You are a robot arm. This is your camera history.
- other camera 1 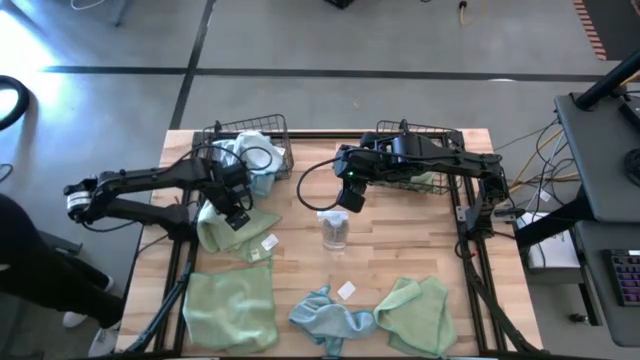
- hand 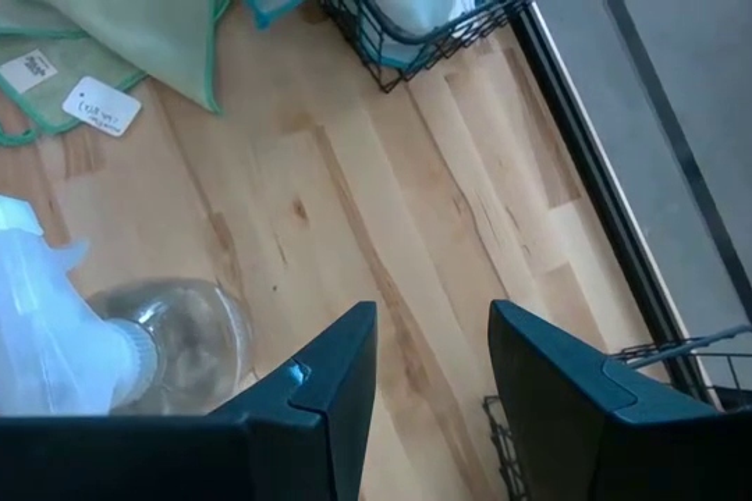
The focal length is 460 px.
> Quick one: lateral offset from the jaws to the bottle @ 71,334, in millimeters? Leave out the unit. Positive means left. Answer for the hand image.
105
